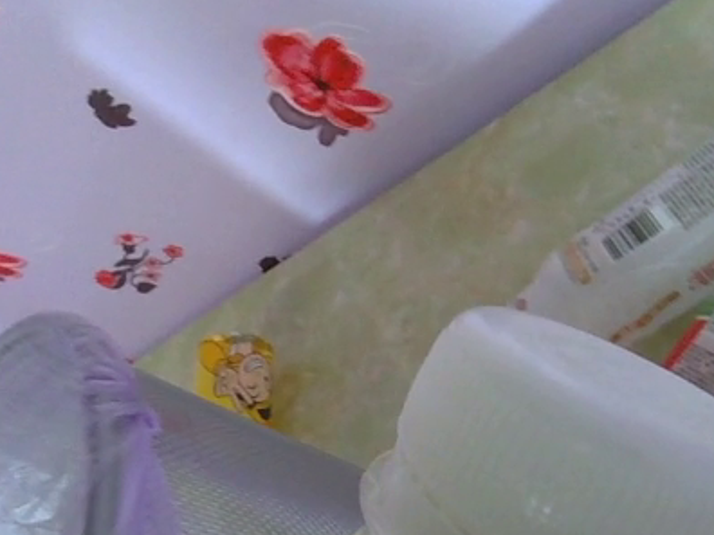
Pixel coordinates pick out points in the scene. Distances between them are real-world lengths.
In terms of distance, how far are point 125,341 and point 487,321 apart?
84.2 cm

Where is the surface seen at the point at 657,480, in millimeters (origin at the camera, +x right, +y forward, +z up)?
(27, 62, -19)

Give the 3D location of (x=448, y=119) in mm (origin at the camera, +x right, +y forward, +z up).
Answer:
(77, 607, 124)

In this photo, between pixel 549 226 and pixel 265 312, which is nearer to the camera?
pixel 549 226

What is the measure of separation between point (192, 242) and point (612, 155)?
16.48 inches

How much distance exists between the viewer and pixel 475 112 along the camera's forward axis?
1.968 feet

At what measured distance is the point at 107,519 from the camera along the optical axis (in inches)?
7.62

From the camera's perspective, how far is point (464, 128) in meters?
0.613

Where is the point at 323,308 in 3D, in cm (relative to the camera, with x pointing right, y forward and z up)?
(-3.0, 63.5, -3.8)

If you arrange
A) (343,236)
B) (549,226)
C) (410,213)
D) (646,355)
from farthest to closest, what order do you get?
(343,236), (410,213), (549,226), (646,355)

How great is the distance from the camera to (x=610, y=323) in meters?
0.364

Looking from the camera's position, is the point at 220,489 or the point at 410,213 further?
the point at 410,213

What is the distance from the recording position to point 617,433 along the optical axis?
64 mm

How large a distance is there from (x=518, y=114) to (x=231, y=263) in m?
0.340

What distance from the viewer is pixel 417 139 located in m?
0.622

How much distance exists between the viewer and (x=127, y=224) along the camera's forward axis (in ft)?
2.280

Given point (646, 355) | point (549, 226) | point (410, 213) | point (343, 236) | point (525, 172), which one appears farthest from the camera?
point (343, 236)

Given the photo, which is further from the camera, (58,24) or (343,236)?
(343,236)

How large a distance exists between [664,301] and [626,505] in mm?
329

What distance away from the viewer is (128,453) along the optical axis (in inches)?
8.21

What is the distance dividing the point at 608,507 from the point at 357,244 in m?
0.581

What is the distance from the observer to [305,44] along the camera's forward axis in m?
0.547

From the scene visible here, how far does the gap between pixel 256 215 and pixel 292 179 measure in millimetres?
61
